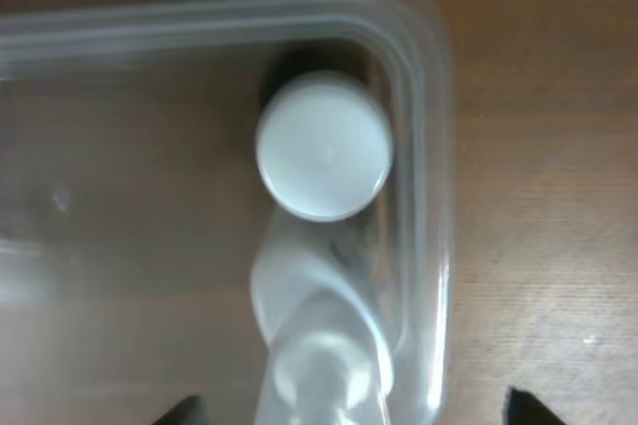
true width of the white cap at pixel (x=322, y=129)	0.031 m.
